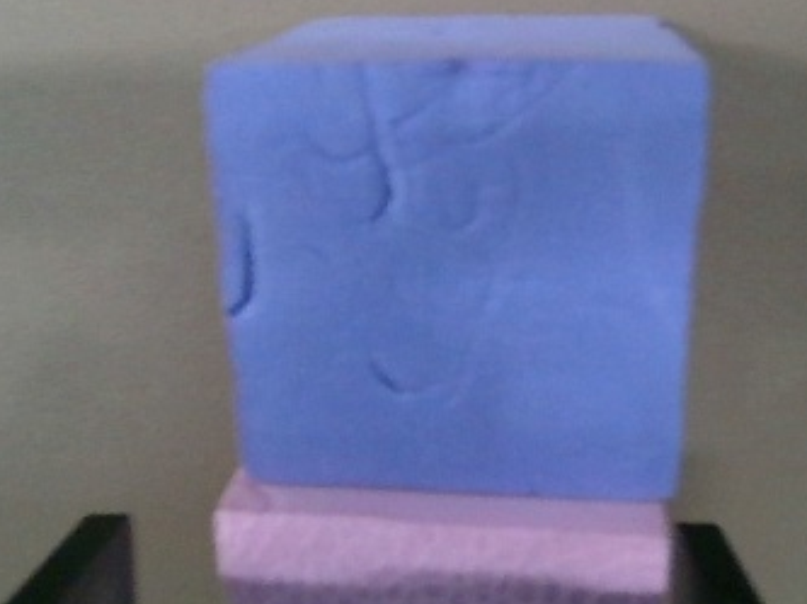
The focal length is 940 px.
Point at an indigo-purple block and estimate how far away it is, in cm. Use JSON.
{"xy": [459, 195], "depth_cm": 11.5}
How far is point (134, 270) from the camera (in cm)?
18.3
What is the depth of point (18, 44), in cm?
16.9
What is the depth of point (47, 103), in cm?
17.3
